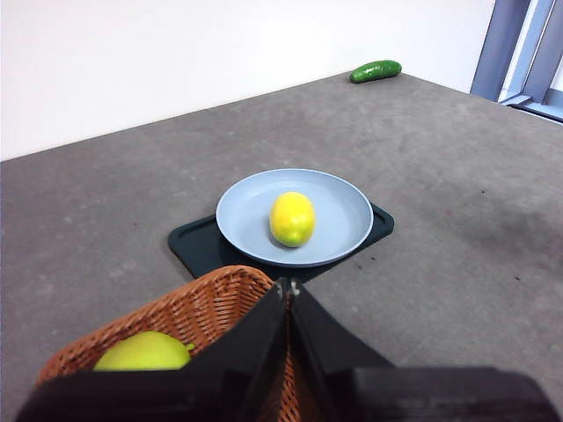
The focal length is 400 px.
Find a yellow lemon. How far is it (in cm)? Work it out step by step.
Pixel: (292, 219)
Edges: (292, 192), (292, 247)
Size in the image = 247 - 192 = 55 px
Real size ≈ 6.9 cm
Depth = focal length · real size / size in the image = 400 · 6.9 / 55 = 50.2 cm
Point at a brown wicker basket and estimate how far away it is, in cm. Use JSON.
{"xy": [198, 308], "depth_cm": 36.8}
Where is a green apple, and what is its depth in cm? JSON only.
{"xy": [145, 352], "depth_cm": 28.5}
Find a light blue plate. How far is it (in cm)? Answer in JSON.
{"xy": [347, 202], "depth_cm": 56.1}
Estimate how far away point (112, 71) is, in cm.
70.2
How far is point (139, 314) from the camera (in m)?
0.335
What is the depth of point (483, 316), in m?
0.424
